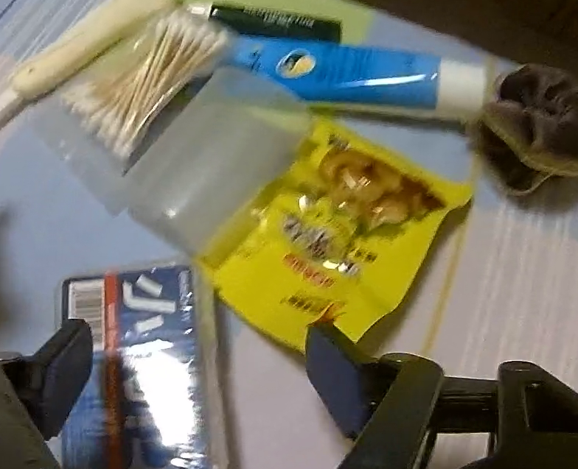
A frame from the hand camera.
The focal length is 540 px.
Please report the distance between the lens and point <211, 358>. A rough figure will do. Answer in a sentence. Answer: The camera is separated from point <211, 358> by 0.16 m.
Please report the distance between the lens and point <341, 367>. A rough figure will do. Answer in a sentence. Answer: The camera is separated from point <341, 367> by 0.10 m.
Please report the distance between the lens and point <554, 321>. A rough figure will do. Answer in a sentence. Answer: The camera is separated from point <554, 321> by 0.20 m.
Please report the distance between the lens and point <445, 163>. A rough figure will do. Answer in a sentence. Answer: The camera is separated from point <445, 163> by 0.23 m.
Please report the distance between the lens and point <189, 340>. A rough figure will do. Answer in a sentence. Answer: The camera is separated from point <189, 340> by 0.16 m.
Please report the distance between the lens and point <85, 118>. A rough figure will do. Answer in a sentence. Answer: The camera is separated from point <85, 118> by 0.21 m.
depth of point <288, 191>
A rough figure will do. Answer in a sentence. Answer: Measured from the camera, point <288, 191> is 0.20 m away.
Estimate how far point <554, 321> lies from point <341, 367> in the physical scene. A rough figure will do. Answer in a sentence. Answer: Going straight from point <341, 367> to point <554, 321> covers 0.13 m.
